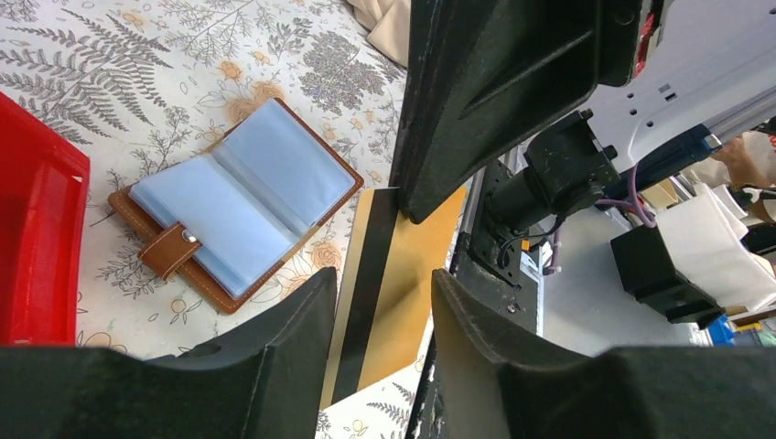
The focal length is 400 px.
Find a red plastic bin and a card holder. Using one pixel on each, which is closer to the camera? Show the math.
Red plastic bin: at (44, 176), depth: about 19.0 cm
Card holder: at (227, 205), depth: about 27.3 cm
Depths: 19.0 < 27.3
Answer: red plastic bin
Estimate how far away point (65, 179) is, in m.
0.201
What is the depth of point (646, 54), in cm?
12.5
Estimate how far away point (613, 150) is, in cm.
36.5
